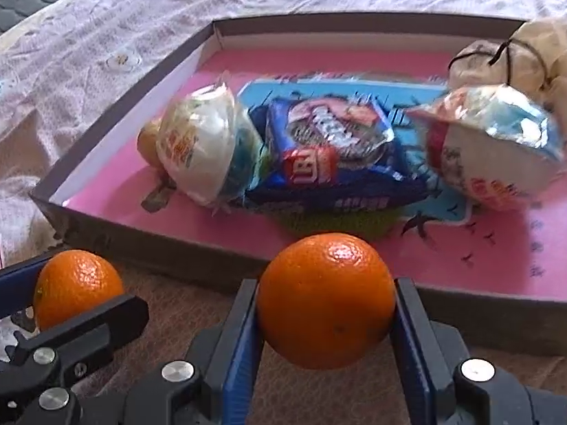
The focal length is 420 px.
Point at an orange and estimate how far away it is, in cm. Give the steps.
Position in the image: (327, 289)
Endpoints: (267, 340), (383, 262)
Apparent size = √((383 - 267)² + (340 - 262)²) = 140 px
True size ≈ 3.6 cm
Distance from the camera = focal length × true size / apparent size = 420 × 3.6 / 140 = 10.8 cm
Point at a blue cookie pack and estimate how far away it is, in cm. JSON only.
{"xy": [335, 155], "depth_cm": 15.9}
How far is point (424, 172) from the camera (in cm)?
16.8
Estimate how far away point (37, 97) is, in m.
0.342
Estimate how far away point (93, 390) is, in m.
0.149
